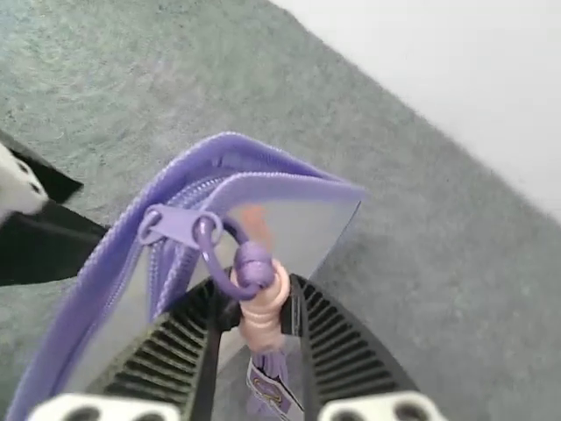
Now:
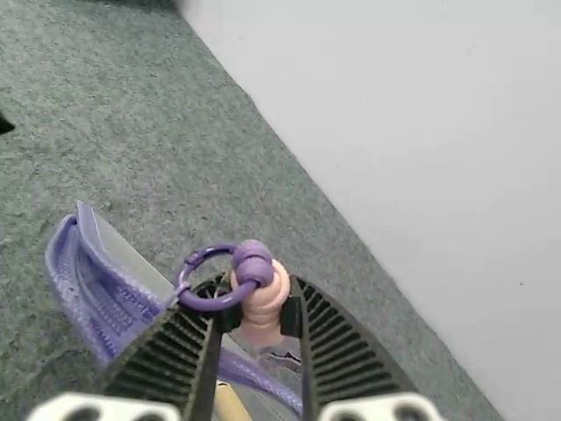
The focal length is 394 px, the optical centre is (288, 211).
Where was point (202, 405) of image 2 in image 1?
on the gripper
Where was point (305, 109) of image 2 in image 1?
[353, 3]
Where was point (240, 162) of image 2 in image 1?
[295, 90]
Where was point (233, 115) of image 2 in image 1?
[275, 39]
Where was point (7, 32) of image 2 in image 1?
[34, 31]
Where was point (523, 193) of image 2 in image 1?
out of view
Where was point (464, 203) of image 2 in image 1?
out of view
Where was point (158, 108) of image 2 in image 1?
[196, 59]
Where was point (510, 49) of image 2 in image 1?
out of view
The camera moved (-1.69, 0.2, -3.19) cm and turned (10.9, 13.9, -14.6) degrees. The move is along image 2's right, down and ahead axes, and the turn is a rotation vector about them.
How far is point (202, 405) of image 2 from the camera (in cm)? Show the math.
Match in image 1: it moves with the camera, so can't triangulate
Depth by eye ≈ 8.0 cm
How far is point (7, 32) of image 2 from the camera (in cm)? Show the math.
Match in image 1: (34, 31)
Lens distortion: small
Corrected for the turn = (34, 31) rotated by (-10.9, -13.9, 14.6) degrees = (-40, 15)
Parallax in x = -40 - 7 = -47 px
Pixels from centre = -40 - 288 = -328 px
Depth = (focal length × move right - pixels from centre × move ahead) / parallax = (394 × (-1.69) - (-328) × (-3.19)) / (-47) = (-665.86 - 1046.32) / (-47) = -1712.18 / (-47) = 36.4 cm
